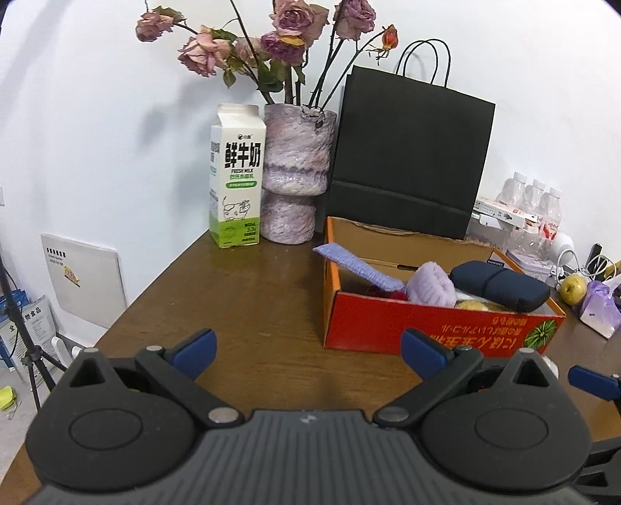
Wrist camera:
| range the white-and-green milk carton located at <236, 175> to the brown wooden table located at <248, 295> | 189mm |
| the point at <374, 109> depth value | 409mm |
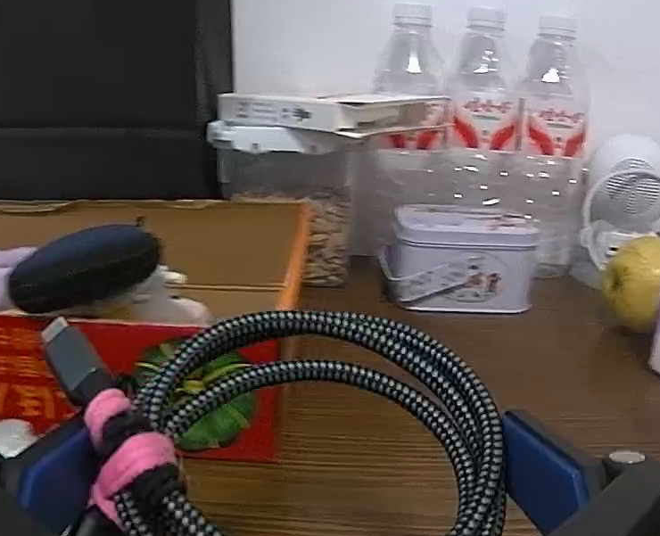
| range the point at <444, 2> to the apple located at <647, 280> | 293mm |
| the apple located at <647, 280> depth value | 414mm |
